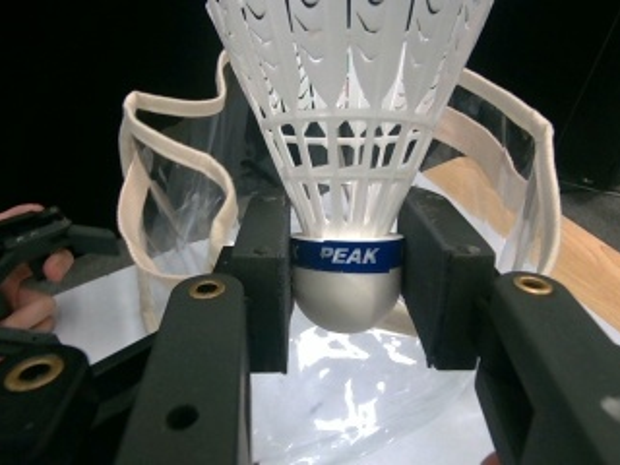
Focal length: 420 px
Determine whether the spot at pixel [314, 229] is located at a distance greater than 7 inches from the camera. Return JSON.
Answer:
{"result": false}
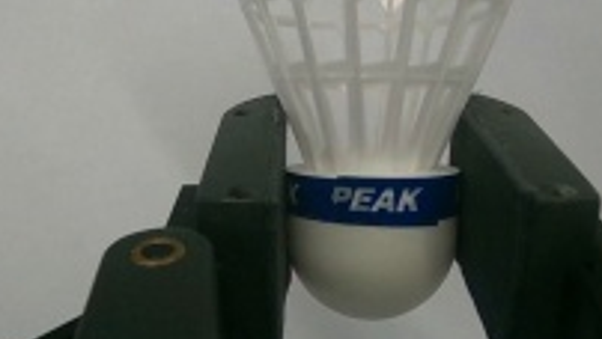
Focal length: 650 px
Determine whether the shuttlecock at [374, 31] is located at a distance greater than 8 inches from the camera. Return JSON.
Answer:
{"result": false}
